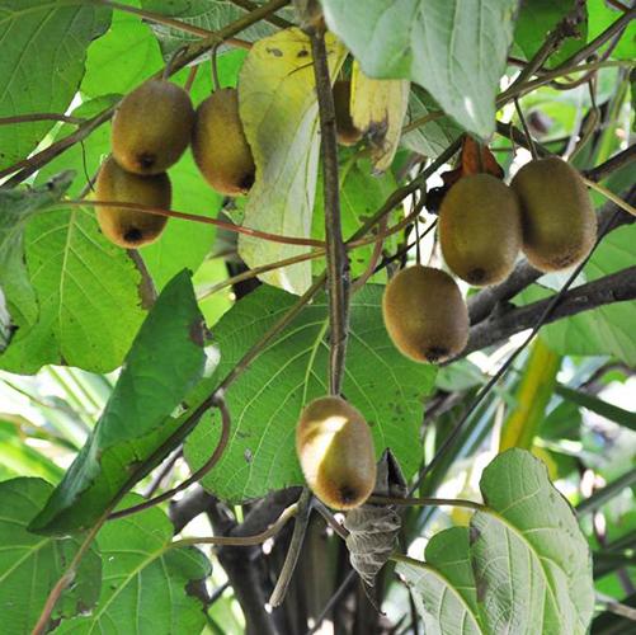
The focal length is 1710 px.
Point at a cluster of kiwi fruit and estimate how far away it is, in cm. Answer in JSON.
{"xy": [489, 250], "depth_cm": 93.3}
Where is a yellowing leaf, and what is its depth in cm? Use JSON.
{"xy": [282, 147], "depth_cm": 99.0}
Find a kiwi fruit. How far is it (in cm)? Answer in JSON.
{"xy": [337, 452], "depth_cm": 91.8}
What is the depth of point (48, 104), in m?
1.16
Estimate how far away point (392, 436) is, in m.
1.21
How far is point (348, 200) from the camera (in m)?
1.29
